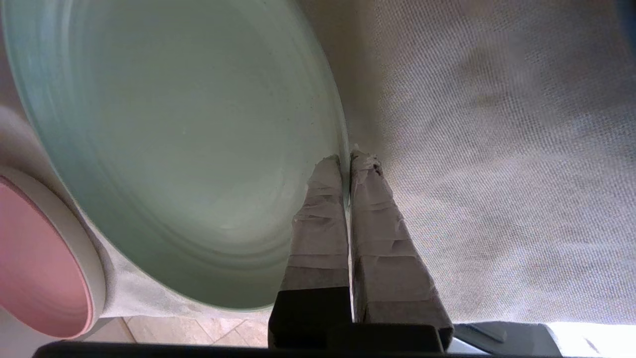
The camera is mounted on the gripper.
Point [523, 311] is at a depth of 0.147 m.
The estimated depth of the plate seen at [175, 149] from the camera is 0.201 m.
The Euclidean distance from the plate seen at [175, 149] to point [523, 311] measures 0.210 m.
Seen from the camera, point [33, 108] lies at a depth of 0.187 m.
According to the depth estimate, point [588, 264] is 0.124 m from the camera.
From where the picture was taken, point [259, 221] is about 0.199 m away.
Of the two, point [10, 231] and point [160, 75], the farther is point [10, 231].
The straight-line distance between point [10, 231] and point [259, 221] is 0.317 m.
